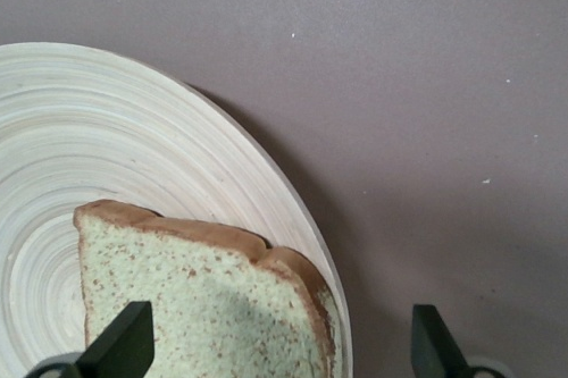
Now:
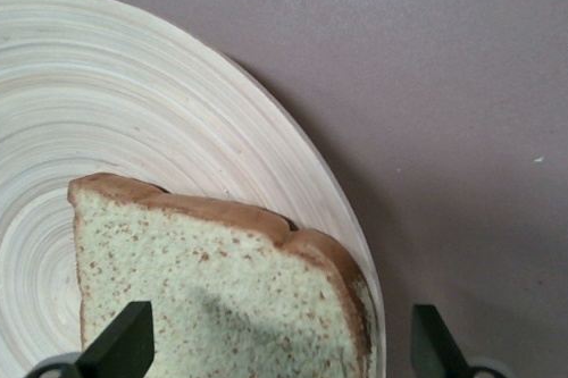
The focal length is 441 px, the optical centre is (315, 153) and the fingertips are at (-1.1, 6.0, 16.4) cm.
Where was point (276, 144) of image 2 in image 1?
[252, 174]
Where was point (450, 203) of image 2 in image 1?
[410, 221]
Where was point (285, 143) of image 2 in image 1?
[259, 173]
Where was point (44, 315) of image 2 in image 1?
[53, 328]
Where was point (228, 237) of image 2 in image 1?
[212, 255]
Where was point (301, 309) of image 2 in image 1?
[274, 317]
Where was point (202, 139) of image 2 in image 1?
[190, 169]
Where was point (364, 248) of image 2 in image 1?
[328, 262]
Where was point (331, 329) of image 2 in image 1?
[299, 334]
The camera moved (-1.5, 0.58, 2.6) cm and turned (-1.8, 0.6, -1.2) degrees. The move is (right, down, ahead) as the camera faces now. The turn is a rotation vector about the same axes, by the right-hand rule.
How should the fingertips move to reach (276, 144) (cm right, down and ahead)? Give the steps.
In image 1: (252, 174)
Lens distortion: small
With the camera's turn undone = (252, 174) rotated by (1.8, -0.6, 1.2) degrees = (247, 159)
Disparity in x = 247 - 276 = -29 px
Pixels from centre = 247 - 315 = -68 px
Depth = (focal length * move right - pixels from centre * move ahead) / disparity = (441 * (-1.5) - (-68) * 2.6) / (-29) = (-661.5 - (-176.8)) / (-29) = -484.7 / (-29) = 16.7 cm
Right of the camera = (x - centre x) * depth / focal length = (276 - 315) * 16.7 / 441 = -1.5 cm
Down from the camera = (y - centre y) * depth / focal length = (144 - 153) * 16.7 / 441 = -0.3 cm
From the fingertips = (right, down, depth) - fingertips = (-1.5, -0.3, 16.7) - (-1.1, 6.0, 16.4) = (-0.4, -6.3, 0.3) cm
Between the fingers? no
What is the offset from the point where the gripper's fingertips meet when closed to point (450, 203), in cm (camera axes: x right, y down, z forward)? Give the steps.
In image 1: (410, 221)
Lens distortion: small
With the camera's turn undone = (410, 221) rotated by (1.8, -0.6, 1.2) degrees = (403, 209)
Disparity in x = 403 - 450 = -47 px
Pixels from centre = 403 - 315 = 88 px
Depth = (focal length * move right - pixels from centre * move ahead) / disparity = (441 * (-1.5) - 88 * 2.6) / (-47) = (-661.5 - 228.8) / (-47) = -890.3 / (-47) = 18.9 cm
Right of the camera = (x - centre x) * depth / focal length = (450 - 315) * 18.9 / 441 = 5.8 cm
Down from the camera = (y - centre y) * depth / focal length = (203 - 153) * 18.9 / 441 = 2.1 cm
From the fingertips = (right, down, depth) - fingertips = (5.8, 2.1, 18.9) - (-1.1, 6.0, 16.4) = (6.9, -3.9, 2.5) cm
Between the fingers? no
